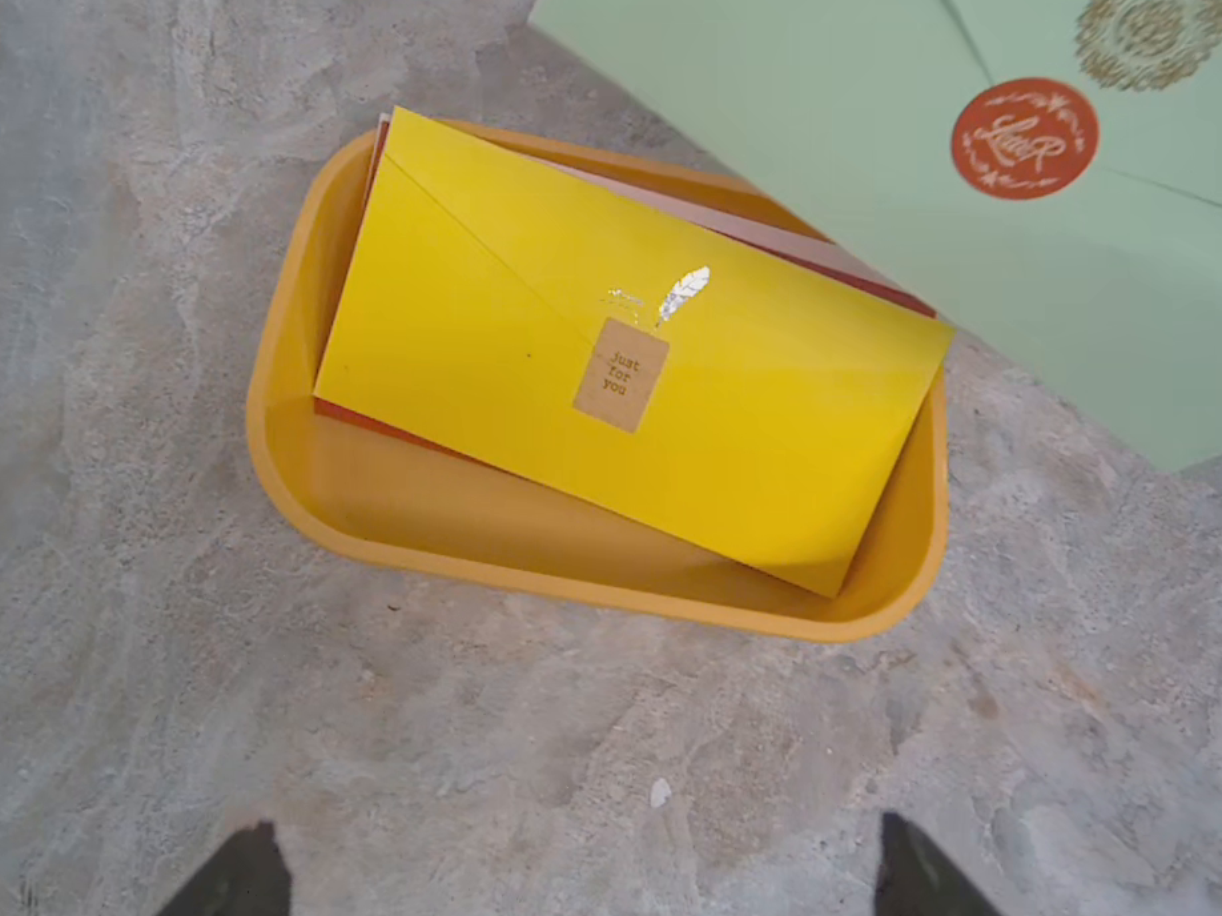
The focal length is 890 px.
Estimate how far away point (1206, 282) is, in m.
0.226
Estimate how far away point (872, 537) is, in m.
0.344
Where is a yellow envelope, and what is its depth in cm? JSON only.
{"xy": [597, 346], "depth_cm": 33.0}
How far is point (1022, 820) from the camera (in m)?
0.332
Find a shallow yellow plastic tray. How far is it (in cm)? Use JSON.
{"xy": [393, 501], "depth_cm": 34.3}
